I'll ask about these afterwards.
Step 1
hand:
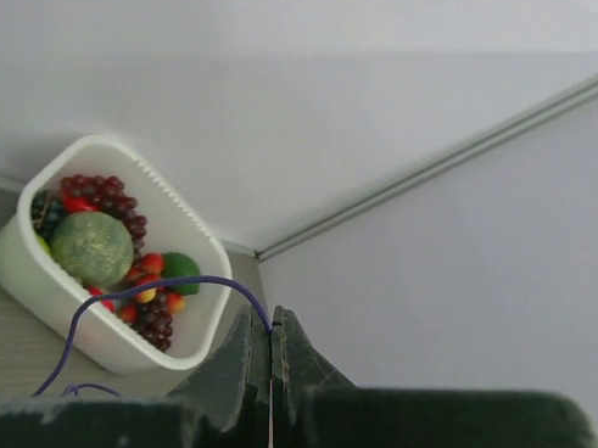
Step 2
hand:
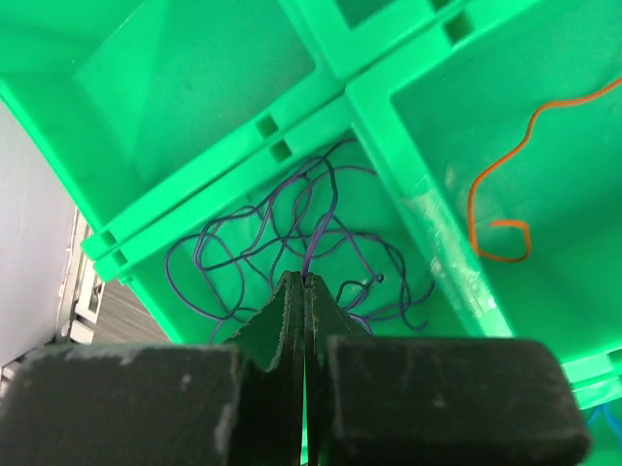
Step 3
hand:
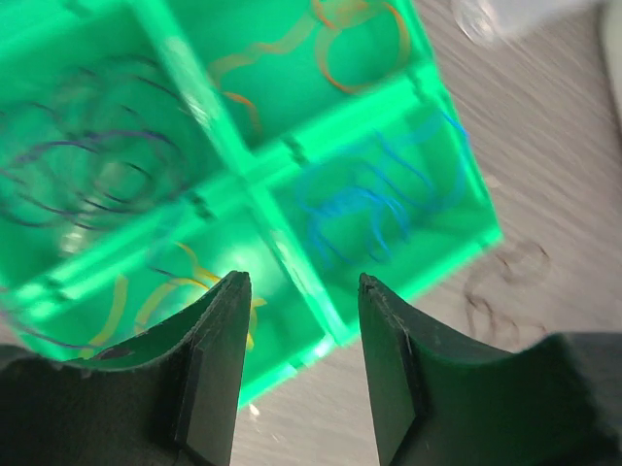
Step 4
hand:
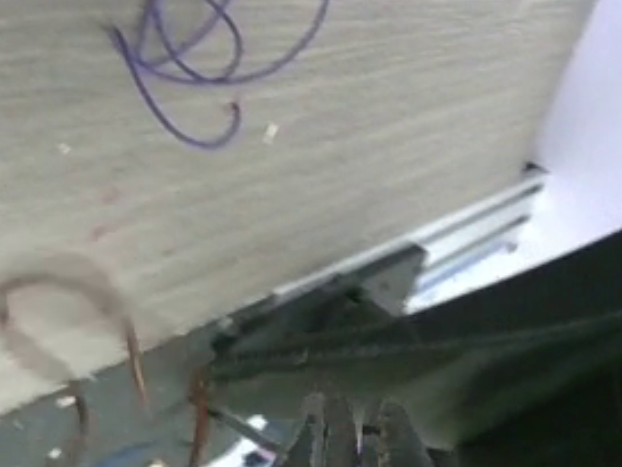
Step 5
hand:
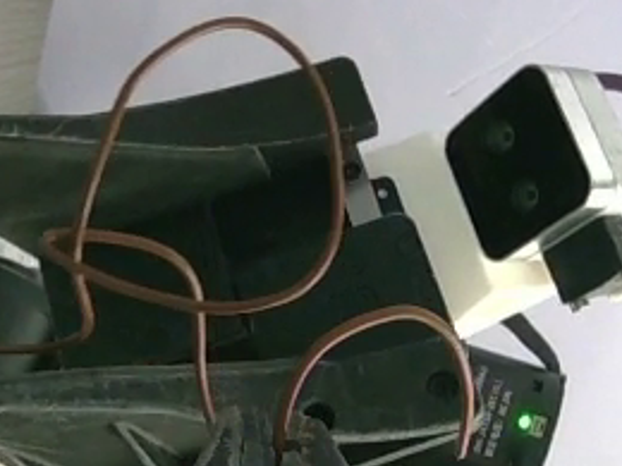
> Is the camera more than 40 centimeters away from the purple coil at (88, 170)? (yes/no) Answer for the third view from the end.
No
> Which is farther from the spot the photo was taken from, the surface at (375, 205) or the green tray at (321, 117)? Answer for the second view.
The surface at (375, 205)
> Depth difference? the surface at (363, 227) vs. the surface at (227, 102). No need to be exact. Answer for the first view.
38 centimeters
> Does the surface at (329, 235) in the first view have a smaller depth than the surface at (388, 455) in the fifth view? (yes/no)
No
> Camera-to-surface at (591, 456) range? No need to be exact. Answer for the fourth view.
18 centimeters
